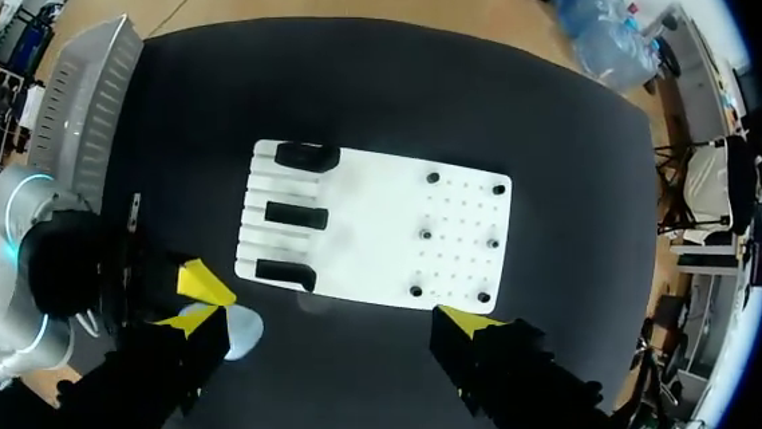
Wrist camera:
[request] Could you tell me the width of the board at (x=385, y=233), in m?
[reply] Probably around 0.16 m.
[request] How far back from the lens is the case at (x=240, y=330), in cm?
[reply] It's about 15 cm away.
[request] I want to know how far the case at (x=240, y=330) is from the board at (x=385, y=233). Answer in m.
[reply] Around 0.18 m, point to point.
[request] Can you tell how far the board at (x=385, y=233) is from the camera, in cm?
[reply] The camera is 29 cm from the board at (x=385, y=233).
